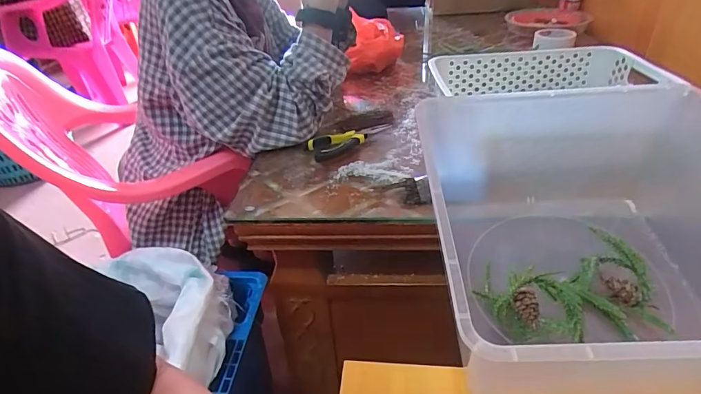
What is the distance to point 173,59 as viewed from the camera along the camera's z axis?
63.6 cm

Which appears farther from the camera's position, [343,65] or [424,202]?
[343,65]

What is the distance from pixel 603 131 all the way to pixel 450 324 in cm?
33.6

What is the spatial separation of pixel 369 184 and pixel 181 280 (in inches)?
14.47

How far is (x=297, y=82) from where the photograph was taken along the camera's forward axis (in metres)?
0.696

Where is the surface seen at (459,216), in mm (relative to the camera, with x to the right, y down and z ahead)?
(137, 25, 534)

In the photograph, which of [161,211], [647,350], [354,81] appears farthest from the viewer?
[354,81]

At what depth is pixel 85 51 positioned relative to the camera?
2343 mm

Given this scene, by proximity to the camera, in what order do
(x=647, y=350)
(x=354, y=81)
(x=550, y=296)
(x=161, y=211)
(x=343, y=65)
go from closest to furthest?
(x=647, y=350) < (x=550, y=296) < (x=343, y=65) < (x=161, y=211) < (x=354, y=81)

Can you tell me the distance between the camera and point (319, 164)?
0.680m

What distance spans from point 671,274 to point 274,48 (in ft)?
2.744

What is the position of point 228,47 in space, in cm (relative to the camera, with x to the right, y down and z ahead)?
(-18.8, -23.2, 65.7)

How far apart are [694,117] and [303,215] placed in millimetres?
468

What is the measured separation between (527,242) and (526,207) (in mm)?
50

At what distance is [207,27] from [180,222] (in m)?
0.412

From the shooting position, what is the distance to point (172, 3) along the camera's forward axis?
624mm

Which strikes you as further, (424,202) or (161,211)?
(161,211)

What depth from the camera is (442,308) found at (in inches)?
24.89

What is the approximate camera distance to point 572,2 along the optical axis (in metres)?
1.411

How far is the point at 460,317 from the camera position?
272 mm

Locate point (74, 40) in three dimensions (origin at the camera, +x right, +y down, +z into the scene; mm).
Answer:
(-1504, -850, 2313)

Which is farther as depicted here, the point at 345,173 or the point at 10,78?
the point at 10,78

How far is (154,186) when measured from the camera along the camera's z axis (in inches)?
30.42
